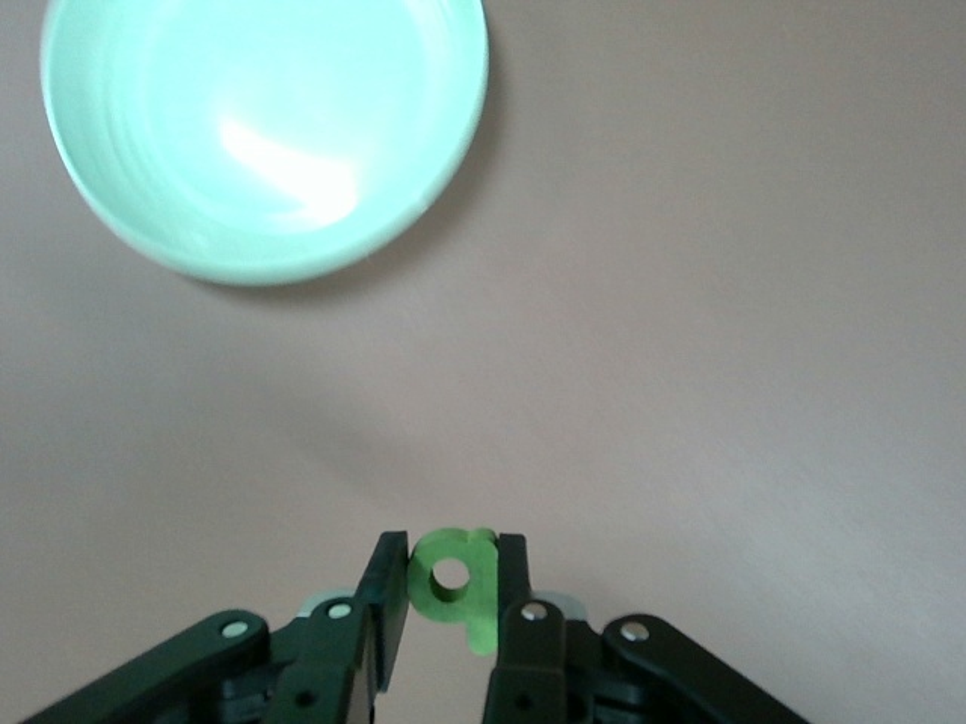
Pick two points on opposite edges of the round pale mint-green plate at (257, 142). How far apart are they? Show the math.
True size: about 18.0 cm
Edges: (56, 142), (468, 142)
Size in the image = 468 - 56 = 412 px
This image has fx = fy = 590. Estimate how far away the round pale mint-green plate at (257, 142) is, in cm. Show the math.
Depth = focal length * true size / size in the image = 590 * 18.0 / 412 = 25.8 cm
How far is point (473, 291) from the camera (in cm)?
27.0
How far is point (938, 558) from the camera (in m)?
0.256
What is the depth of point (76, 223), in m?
0.280
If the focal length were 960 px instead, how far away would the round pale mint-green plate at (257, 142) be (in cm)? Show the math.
Depth = focal length * true size / size in the image = 960 * 18.0 / 412 = 41.9 cm
